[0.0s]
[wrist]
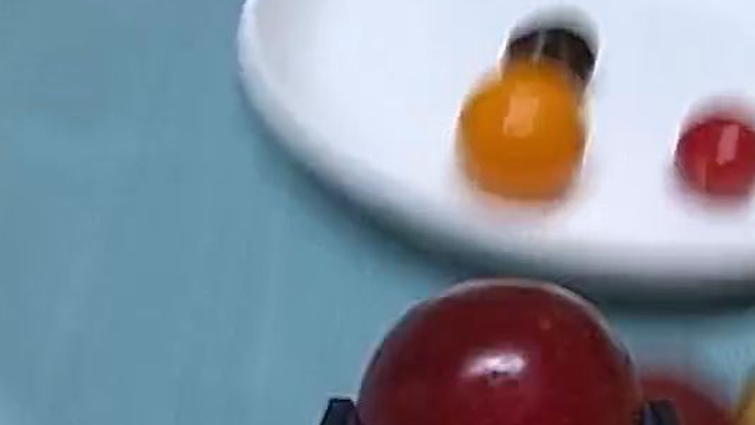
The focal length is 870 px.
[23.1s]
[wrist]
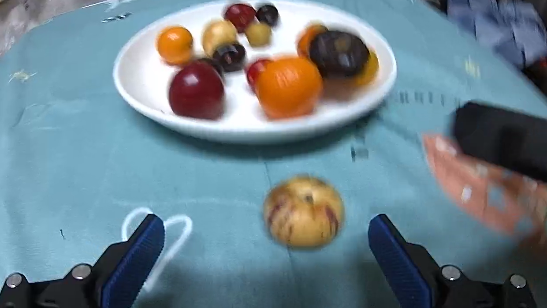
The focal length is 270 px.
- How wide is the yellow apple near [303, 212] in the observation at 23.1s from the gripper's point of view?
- My estimate is 4.0 cm.
